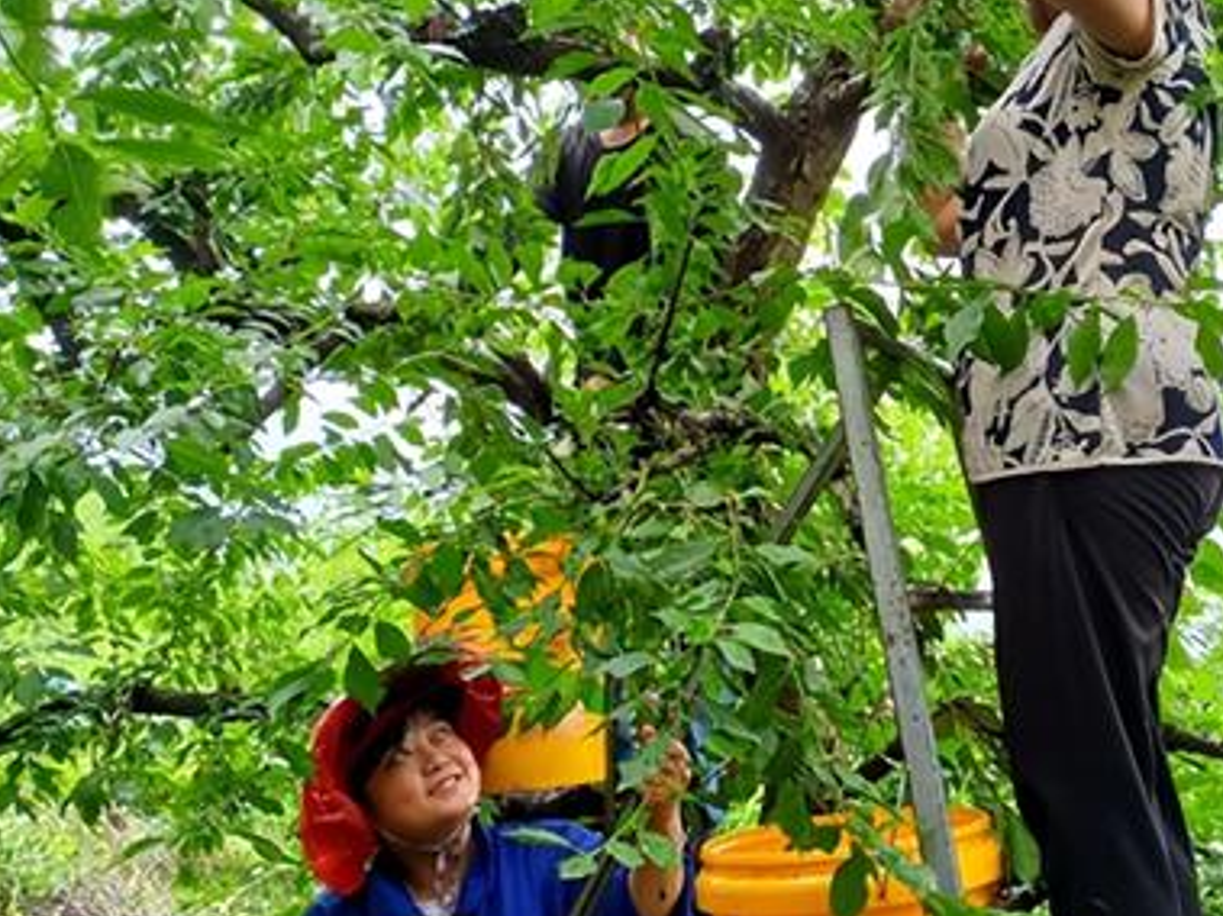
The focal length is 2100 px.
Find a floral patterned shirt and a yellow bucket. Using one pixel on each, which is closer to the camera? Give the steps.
Floral patterned shirt: at (1095, 249), depth ≈ 228.4 cm
Yellow bucket: at (524, 740), depth ≈ 284.6 cm
Compare the depths: 228.4 < 284.6
Closer: floral patterned shirt
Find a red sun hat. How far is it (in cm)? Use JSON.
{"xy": [359, 746], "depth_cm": 276.0}
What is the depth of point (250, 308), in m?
2.66
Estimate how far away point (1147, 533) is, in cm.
222.3
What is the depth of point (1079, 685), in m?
2.17
